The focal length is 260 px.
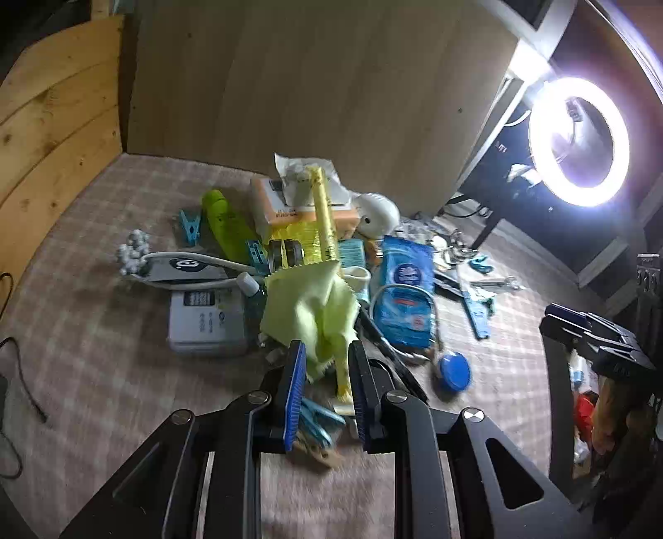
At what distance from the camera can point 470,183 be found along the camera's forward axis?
48.0 cm

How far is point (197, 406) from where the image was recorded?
0.16m

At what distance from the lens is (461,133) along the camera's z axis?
301 millimetres

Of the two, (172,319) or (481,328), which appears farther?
(481,328)

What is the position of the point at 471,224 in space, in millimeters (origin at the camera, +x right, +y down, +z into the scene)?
(324, -127, 498)

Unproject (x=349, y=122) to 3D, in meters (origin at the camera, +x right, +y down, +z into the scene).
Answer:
(0.030, -0.217, 0.300)

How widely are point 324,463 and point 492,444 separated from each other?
0.502ft

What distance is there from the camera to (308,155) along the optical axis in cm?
33.2

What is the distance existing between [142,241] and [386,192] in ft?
1.10

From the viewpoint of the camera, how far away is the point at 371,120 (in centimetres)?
29.8

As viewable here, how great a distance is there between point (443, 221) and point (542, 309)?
12.94 inches

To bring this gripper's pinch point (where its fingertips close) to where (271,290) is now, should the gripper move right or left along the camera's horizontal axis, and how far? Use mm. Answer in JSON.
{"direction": "left", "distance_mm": 41}

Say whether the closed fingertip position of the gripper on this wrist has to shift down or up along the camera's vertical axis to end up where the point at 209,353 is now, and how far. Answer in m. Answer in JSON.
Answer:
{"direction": "down", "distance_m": 0.023}

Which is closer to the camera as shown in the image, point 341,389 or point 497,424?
point 341,389

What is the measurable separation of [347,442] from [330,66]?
0.42m

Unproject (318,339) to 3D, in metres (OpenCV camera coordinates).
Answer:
(-0.007, 0.043, 0.182)

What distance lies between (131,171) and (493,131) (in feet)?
2.03

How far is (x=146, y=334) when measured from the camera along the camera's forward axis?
17.6cm

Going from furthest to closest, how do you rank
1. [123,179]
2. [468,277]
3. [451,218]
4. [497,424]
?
[451,218] → [468,277] → [123,179] → [497,424]

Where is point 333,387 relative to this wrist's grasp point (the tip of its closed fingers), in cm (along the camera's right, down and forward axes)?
(0.5, 5.8, 7.9)

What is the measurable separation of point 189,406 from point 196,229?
17.6 cm

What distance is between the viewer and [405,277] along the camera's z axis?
0.881 feet

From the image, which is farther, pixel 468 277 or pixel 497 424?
pixel 468 277

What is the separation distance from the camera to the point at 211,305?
0.19 m

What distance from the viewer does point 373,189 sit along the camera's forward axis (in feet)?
1.21

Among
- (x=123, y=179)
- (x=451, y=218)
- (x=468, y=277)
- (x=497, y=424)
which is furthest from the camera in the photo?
(x=451, y=218)

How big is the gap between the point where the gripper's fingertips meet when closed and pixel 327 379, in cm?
9.7
